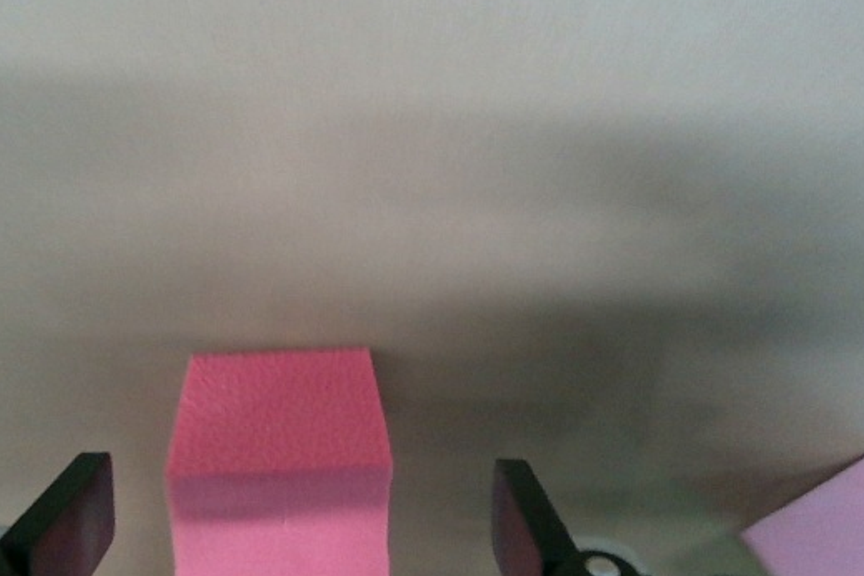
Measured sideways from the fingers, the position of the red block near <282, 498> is 5 millimetres to the left.
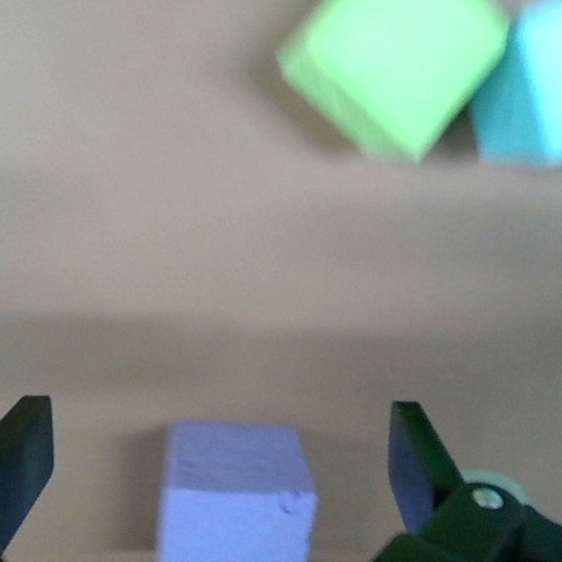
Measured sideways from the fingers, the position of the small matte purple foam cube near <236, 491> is 2 millimetres to the right.
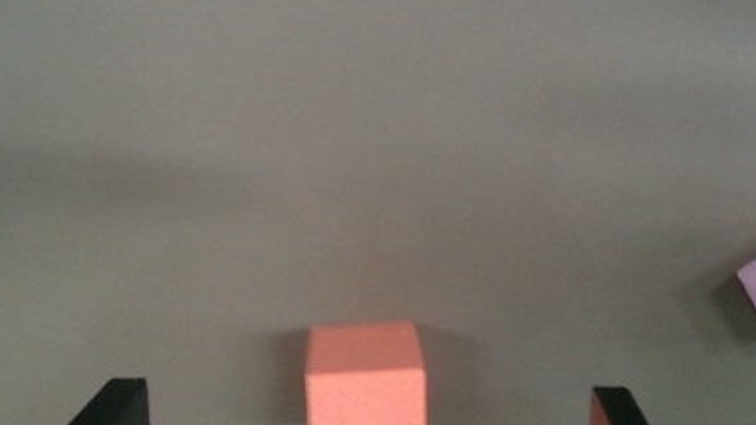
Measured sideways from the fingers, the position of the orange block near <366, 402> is 16 millimetres to the left.
